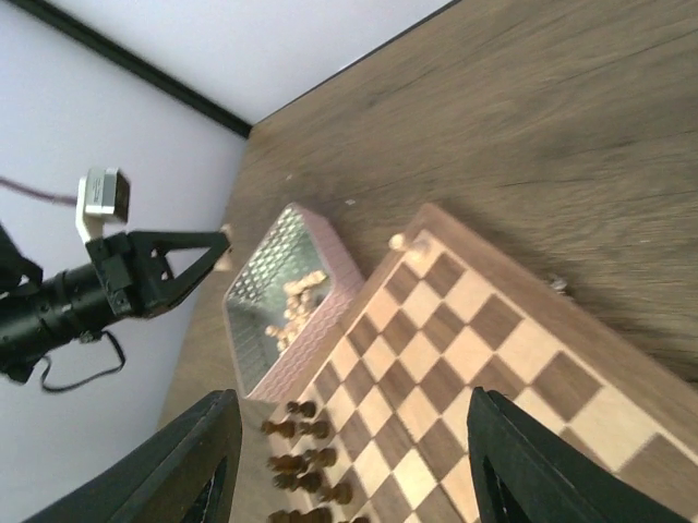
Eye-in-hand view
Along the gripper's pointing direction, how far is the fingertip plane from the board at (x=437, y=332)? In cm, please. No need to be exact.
Around 20 cm to go.

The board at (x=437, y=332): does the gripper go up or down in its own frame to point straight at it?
Shift down.

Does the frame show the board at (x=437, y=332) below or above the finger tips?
In the frame, the board at (x=437, y=332) is above the finger tips.

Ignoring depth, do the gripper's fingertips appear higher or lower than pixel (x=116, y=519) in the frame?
In the frame, the gripper's fingertips appear higher than pixel (x=116, y=519).

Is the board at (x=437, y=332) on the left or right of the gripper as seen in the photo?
I'd say right.

